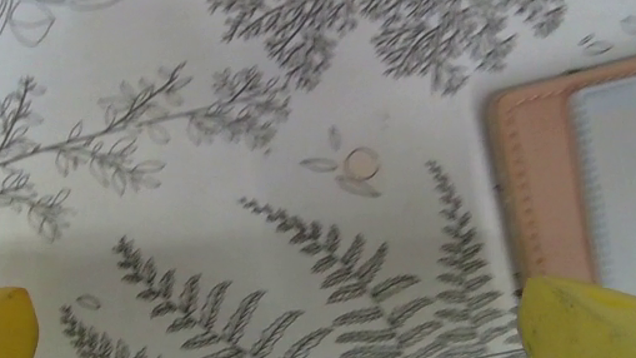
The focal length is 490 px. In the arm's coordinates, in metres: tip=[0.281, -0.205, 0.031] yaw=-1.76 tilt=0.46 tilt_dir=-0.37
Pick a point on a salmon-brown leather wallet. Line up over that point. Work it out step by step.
Salmon-brown leather wallet: at (530, 122)
Going straight down, the gripper lands at: (268, 280)
Error right in the picture ≈ 0.060 m
Error up in the picture ≈ 0.035 m
Picture right, in the arm's axes = (cos(yaw), sin(yaw)) = (cos(-1.76), sin(-1.76)) = (-0.188, -0.982)
Picture up, in the arm's axes = (-sin(yaw), cos(yaw)) = (0.982, -0.188)
Move = error right × picture right + error up × picture up = 0.060 × (-0.188, -0.982) + 0.035 × (0.982, -0.188) = (0.023, -0.066) m
New position = tip + move = (0.281, -0.205) + (0.023, -0.066) = (0.304, -0.271) m
Length of the move = √(0.023² + (-0.066)²) = 0.070 m
Already lined up (within 0.02 m)? 0.070 ≥ 0.02, so no
